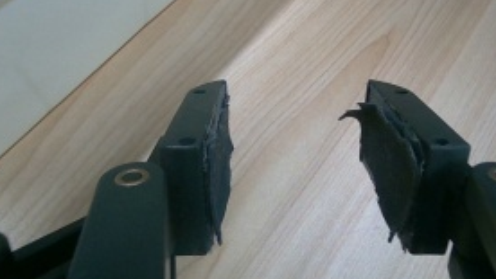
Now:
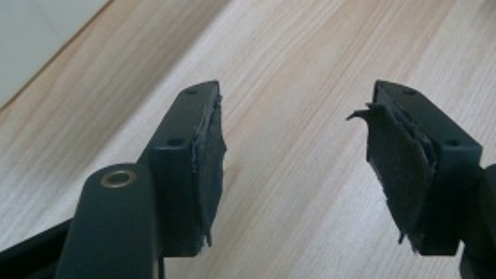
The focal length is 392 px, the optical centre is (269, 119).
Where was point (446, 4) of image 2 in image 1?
[434, 81]
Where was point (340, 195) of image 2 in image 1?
[325, 277]
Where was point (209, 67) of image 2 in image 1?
hidden
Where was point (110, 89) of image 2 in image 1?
[95, 157]
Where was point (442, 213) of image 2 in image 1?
on the gripper
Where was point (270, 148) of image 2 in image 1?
[256, 225]
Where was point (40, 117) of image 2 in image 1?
[19, 185]
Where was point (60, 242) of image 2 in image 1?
on the gripper
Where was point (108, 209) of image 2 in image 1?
on the gripper
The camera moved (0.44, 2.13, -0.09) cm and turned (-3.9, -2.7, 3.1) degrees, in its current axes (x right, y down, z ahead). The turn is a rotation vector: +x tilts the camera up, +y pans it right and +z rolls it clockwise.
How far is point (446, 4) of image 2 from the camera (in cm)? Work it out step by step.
Same point in image 1: (434, 81)
Lens distortion: small
With the camera's turn undone = (434, 81) rotated by (3.9, 2.7, -3.1) degrees = (455, 43)
Parallax in y = 43 - 4 = 39 px
Pixels from centre = 43 - 119 = -76 px
Depth = (focal length · move down - pixels from centre · move ahead) / parallax = (392 · 2.13 - (-76) · (-0.09)) / 39 = (834.96 - 6.84) / 39 = 828.12 / 39 = 21.2 cm
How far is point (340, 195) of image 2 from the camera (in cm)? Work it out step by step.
Same point in image 1: (325, 277)
Lens distortion: small
With the camera's turn undone = (325, 277) rotated by (3.9, 2.7, -3.1) degrees = (350, 244)
Parallax in y = 244 - 195 = 49 px
Pixels from centre = 244 - 119 = 125 px
Depth = (focal length · move down - pixels from centre · move ahead) / parallax = (392 · 2.13 - 125 · (-0.09)) / 49 = (834.96 - (-11.25)) / 49 = 846.21 / 49 = 17.3 cm
